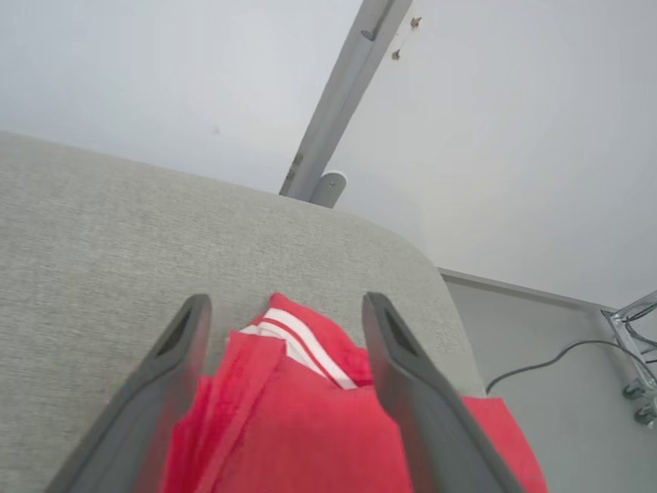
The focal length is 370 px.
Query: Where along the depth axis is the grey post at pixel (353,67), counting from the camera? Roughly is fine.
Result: 19 inches
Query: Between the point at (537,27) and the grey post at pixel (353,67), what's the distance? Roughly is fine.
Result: 10 inches
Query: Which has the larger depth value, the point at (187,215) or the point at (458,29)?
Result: the point at (458,29)
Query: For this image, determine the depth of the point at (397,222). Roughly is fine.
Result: 30 inches
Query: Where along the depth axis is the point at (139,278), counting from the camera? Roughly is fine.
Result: 10 inches
